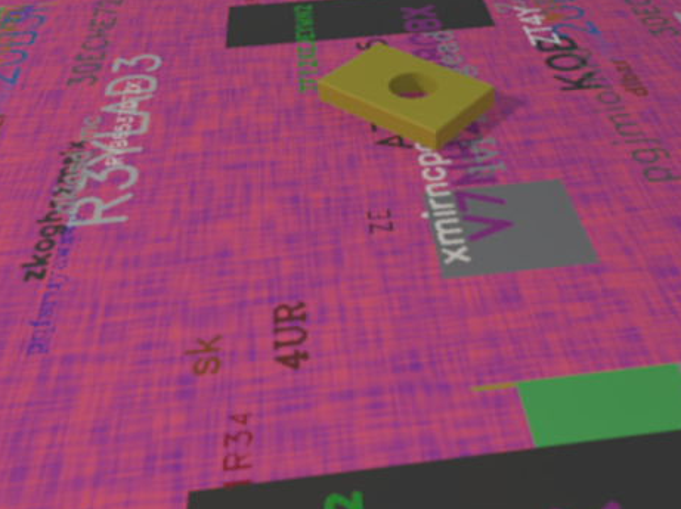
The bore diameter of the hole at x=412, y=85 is 1 inch.
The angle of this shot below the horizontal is 44°.
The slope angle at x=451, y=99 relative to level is 0°.
